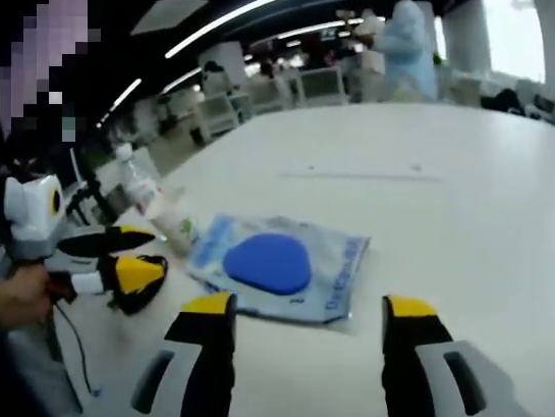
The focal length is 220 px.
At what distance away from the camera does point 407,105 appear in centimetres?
63.8

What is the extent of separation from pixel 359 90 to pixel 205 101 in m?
2.065

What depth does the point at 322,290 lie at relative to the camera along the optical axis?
0.624 ft

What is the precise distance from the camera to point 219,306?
0.294 feet

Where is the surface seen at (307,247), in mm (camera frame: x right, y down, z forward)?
(33, 44, 238)

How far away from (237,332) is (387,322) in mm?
158

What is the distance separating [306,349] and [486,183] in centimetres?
36.4

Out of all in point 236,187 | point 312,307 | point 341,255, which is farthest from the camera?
point 236,187

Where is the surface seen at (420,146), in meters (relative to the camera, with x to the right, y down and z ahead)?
(0.302, -0.134, 0.375)

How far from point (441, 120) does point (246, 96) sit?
278.5cm

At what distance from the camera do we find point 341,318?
15.4 centimetres

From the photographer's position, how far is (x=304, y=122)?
69.9 cm

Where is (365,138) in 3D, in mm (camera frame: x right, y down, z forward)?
(208, -170, 469)

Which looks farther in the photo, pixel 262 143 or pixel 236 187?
pixel 262 143

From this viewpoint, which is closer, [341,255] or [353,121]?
[341,255]

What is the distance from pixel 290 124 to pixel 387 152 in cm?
41.8

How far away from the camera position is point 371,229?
0.244 m

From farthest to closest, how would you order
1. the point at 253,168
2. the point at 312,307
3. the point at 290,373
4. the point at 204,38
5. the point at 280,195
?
the point at 204,38, the point at 253,168, the point at 280,195, the point at 312,307, the point at 290,373

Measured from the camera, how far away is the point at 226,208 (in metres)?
0.380

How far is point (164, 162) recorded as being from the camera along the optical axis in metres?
3.895

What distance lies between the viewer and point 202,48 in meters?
3.951

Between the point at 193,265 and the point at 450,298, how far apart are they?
29.5 centimetres

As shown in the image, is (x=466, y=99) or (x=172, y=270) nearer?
(x=172, y=270)
